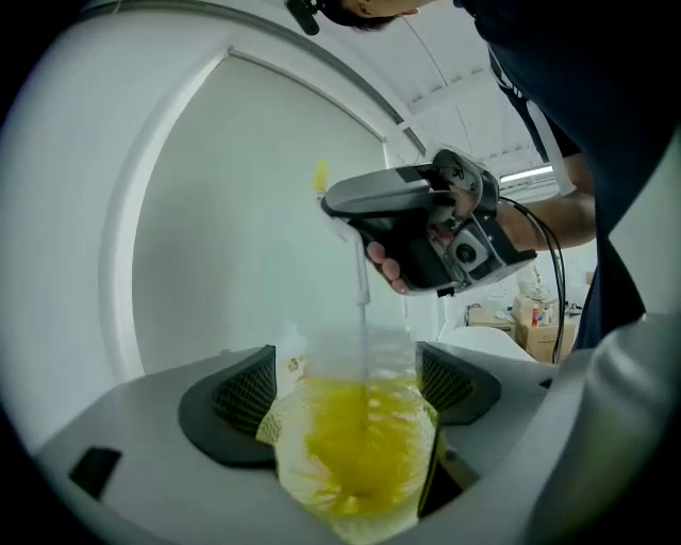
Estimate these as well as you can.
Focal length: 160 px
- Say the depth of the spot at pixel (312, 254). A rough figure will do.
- Somewhere near 66 cm.
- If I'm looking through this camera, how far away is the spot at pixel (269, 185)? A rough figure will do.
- Estimated at 56 cm.
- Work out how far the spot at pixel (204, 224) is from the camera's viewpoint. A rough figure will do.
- Estimated at 39 cm.
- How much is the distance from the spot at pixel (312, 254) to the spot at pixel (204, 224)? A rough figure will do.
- About 41 cm apart.
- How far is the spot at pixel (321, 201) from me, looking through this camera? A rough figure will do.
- About 12 cm from the camera.
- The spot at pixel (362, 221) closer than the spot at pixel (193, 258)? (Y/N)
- Y
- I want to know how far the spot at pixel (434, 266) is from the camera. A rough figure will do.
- Approximately 13 cm.
